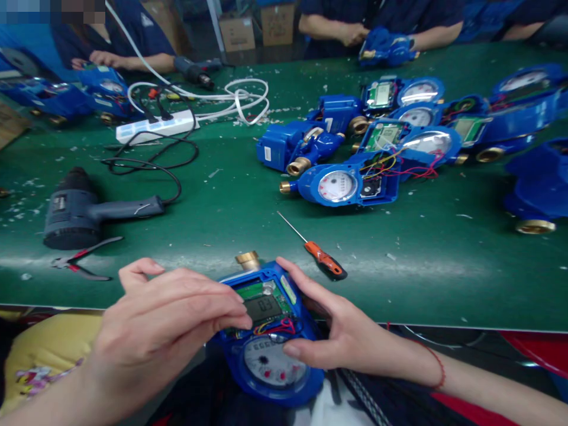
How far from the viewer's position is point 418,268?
12.21 inches

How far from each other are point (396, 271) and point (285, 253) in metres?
0.166

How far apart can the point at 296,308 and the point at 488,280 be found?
1.008 feet

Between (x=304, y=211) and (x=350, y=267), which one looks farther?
(x=304, y=211)

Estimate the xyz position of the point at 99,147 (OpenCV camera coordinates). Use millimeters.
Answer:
(-545, -260, 497)

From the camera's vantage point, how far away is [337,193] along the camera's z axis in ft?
1.028

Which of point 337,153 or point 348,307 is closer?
point 348,307

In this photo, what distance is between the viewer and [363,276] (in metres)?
0.298

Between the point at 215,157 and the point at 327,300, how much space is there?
0.464 m

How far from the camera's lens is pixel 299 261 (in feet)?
1.020

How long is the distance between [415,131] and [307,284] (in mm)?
373

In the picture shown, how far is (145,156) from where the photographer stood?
0.464 m

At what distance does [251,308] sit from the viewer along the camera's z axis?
6.41 inches

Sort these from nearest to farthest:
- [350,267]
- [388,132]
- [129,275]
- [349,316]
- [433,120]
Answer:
[129,275], [349,316], [350,267], [388,132], [433,120]

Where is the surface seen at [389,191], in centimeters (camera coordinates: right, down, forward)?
(17.0, -4.7, 33.5)

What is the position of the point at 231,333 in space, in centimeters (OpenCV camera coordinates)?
(-4.6, 14.1, 15.8)

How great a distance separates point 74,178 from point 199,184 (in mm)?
255

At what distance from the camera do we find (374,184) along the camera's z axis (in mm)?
336

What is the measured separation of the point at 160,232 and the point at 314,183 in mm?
308

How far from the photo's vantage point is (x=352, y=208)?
1.226 feet

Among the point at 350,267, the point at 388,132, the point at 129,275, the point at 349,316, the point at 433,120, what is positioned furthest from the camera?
the point at 433,120

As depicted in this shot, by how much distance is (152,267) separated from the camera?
13.3cm

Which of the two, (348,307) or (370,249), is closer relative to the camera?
(348,307)
